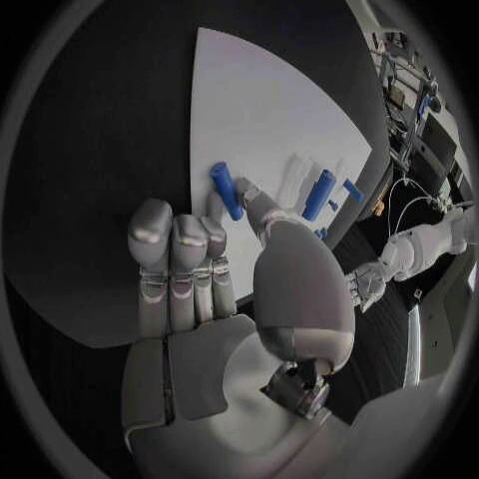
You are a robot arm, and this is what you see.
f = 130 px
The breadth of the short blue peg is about 0.7 inches.
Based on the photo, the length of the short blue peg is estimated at 2.0 inches.
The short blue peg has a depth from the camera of 4.6 inches.
